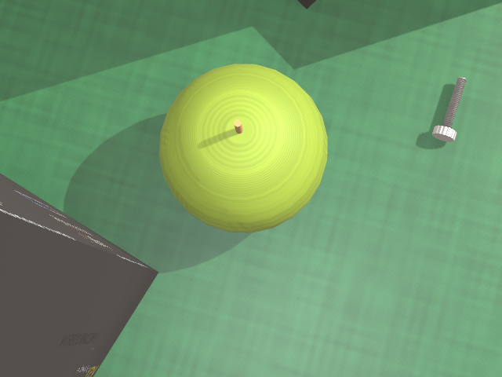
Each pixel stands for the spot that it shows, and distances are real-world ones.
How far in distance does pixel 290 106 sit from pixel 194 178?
4.3 centimetres

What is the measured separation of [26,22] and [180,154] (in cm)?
11.8

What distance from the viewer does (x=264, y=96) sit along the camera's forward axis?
0.281 metres

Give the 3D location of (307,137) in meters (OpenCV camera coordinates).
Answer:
(0.020, -0.018, 0.284)

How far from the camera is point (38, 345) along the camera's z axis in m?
0.218

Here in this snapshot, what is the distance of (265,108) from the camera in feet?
0.913

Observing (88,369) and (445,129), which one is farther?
(445,129)

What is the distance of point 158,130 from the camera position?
339mm

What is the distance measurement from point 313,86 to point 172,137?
81mm

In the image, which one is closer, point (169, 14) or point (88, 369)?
point (88, 369)

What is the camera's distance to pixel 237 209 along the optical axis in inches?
11.13

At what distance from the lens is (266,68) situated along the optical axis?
0.971ft

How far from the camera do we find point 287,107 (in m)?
0.282

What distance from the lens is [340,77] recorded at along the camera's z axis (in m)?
0.340

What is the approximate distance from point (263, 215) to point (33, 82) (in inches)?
5.08

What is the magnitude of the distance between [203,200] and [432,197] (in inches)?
4.10

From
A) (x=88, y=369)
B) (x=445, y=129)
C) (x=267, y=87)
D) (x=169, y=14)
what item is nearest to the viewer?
(x=267, y=87)

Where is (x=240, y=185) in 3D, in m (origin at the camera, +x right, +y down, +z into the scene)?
(-0.004, -0.001, 0.277)

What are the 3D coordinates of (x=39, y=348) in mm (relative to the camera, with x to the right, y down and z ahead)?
(-60, 45, 221)

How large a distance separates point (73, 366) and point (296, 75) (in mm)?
153

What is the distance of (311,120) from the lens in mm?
287

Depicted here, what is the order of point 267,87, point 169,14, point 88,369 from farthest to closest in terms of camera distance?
point 169,14 > point 88,369 > point 267,87
